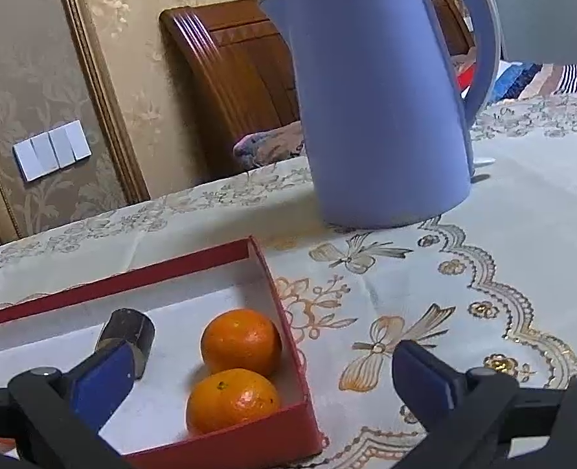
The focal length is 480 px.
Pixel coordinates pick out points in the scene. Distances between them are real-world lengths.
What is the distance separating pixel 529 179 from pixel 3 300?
22.03 inches

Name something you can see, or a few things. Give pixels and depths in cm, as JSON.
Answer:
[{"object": "oranges", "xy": [241, 341], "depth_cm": 24.5}, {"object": "blue kettle", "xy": [381, 91], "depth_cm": 37.2}]

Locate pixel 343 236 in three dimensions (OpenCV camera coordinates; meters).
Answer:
(0.046, 0.002, 0.405)

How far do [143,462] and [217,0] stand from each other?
1.427m

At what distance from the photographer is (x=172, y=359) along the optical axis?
290 mm

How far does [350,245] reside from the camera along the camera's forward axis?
0.383 metres

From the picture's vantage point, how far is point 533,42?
9.661 ft

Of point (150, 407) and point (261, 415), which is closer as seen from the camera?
point (261, 415)

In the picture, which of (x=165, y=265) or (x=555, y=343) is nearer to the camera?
(x=555, y=343)

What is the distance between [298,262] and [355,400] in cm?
16.8

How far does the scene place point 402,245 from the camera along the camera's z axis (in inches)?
14.28

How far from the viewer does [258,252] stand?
334 mm

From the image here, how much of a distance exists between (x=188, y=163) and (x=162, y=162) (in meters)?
0.084

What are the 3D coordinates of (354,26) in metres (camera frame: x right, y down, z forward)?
(0.054, -0.165, 0.358)

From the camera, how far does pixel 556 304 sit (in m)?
0.245

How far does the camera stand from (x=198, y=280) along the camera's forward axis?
35.8cm

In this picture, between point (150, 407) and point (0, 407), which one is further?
point (150, 407)

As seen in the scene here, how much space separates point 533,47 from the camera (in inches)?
116.66
